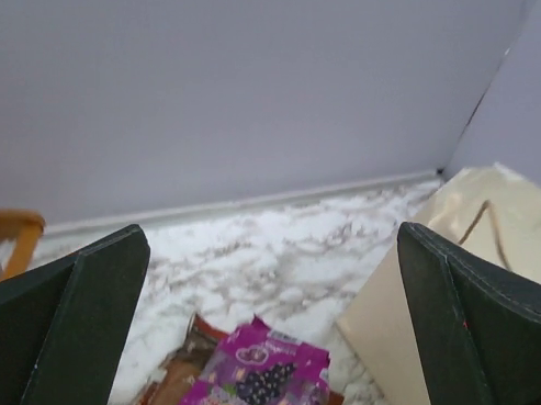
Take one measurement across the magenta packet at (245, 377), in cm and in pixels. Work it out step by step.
Actual size ≈ 14.7 cm
Edges: (196, 377), (327, 377)
Size in the image = 327 - 196 = 131 px
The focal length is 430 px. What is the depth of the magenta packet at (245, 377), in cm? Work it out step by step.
Depth = focal length × actual size / size in the image = 430 × 14.7 / 131 = 48.3 cm
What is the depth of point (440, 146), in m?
1.011
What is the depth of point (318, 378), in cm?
48.3
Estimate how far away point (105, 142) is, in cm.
63.8
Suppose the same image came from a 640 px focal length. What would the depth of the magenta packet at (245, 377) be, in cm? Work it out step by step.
Depth = focal length × actual size / size in the image = 640 × 14.7 / 131 = 71.8 cm
